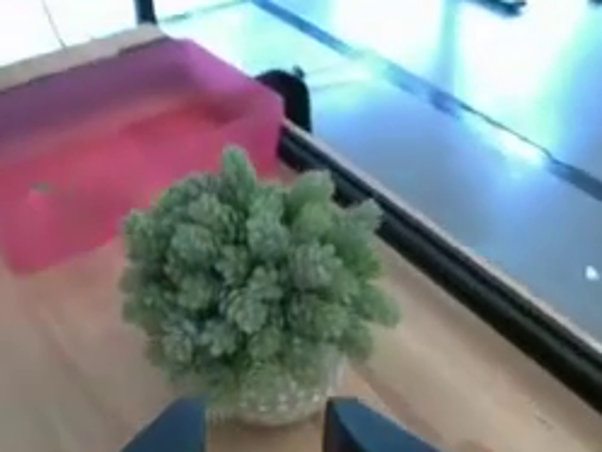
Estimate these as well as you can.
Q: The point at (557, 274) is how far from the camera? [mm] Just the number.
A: 2018
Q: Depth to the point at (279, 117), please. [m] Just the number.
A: 0.653
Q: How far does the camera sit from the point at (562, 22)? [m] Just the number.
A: 3.316
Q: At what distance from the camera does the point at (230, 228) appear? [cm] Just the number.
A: 40.2
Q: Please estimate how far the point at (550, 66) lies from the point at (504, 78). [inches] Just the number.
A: 7.9
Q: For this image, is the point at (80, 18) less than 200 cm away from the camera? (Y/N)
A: N.
